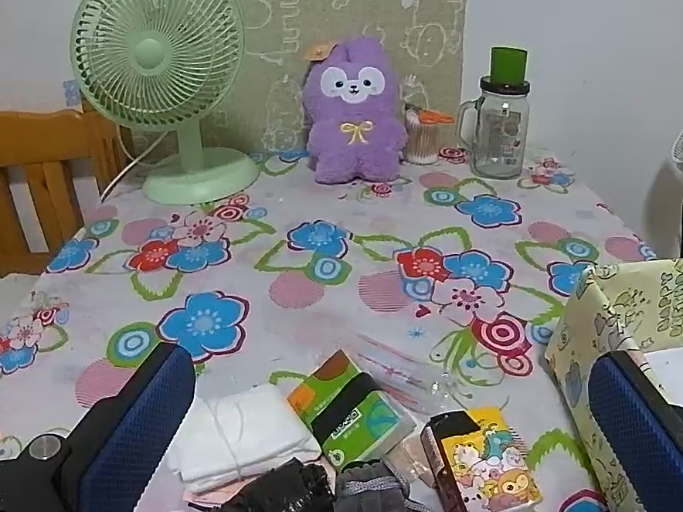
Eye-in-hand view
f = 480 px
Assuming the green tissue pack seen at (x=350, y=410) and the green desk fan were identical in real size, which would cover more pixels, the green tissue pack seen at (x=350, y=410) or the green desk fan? the green tissue pack
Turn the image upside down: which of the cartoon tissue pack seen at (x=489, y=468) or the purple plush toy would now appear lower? the purple plush toy
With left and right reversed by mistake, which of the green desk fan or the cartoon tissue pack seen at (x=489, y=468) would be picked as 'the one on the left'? the cartoon tissue pack
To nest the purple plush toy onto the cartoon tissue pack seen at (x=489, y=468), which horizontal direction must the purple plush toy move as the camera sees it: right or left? right
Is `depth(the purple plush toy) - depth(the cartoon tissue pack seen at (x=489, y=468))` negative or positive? positive
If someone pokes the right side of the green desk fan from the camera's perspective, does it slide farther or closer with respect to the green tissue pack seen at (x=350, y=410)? farther
